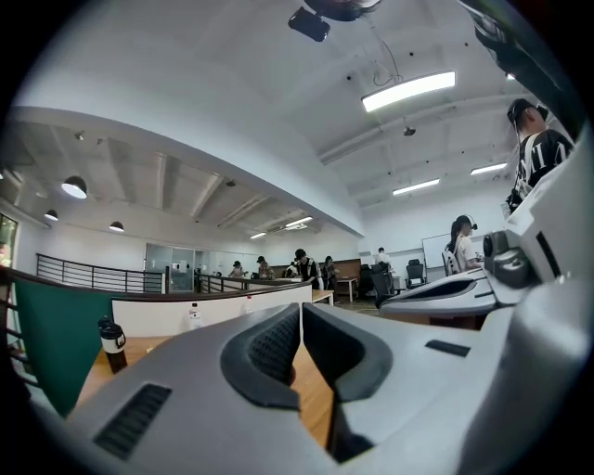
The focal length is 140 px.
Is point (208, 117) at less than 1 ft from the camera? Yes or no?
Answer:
no
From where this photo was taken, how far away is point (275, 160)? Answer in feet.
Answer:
The camera is 5.4 ft from point (275, 160).
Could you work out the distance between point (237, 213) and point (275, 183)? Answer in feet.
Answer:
I'd say 11.7 ft.
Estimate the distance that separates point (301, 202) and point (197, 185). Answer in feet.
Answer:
It comes to 10.8 ft.
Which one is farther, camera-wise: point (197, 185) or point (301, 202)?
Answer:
point (197, 185)
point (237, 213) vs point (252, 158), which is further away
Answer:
I think point (237, 213).
